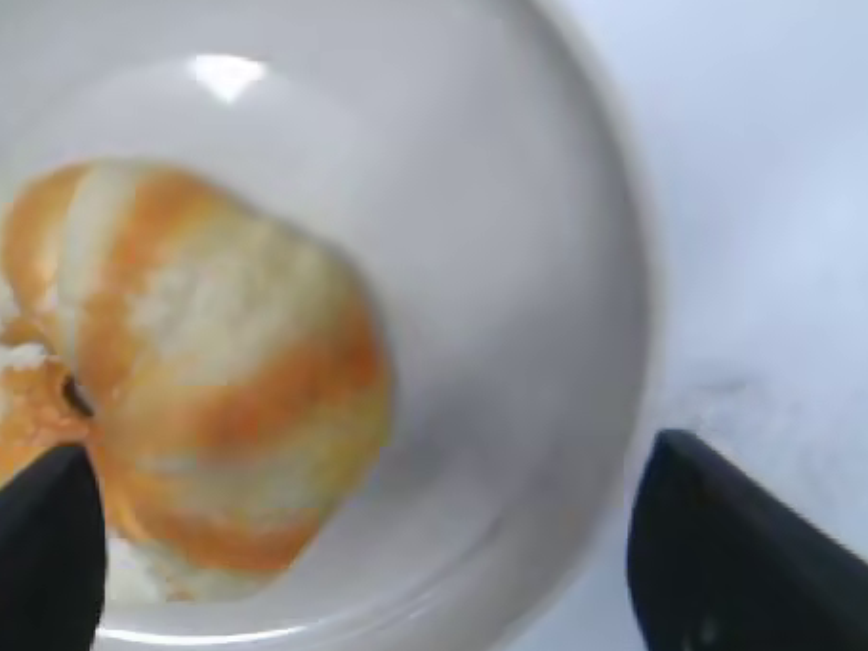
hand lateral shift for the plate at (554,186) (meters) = right 0.043
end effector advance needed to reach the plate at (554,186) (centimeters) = 10.7
